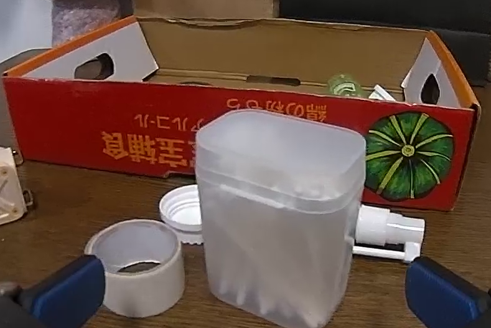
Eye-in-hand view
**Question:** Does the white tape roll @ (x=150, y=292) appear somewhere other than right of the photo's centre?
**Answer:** yes

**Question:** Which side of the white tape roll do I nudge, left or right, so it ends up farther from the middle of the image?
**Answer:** right

